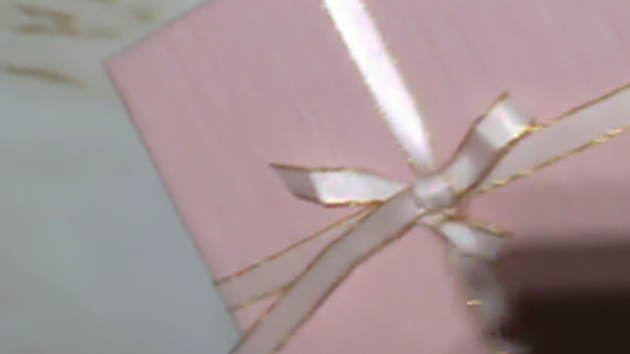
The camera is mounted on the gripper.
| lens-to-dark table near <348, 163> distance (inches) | not in the image |
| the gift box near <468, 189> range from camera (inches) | 10.6 |
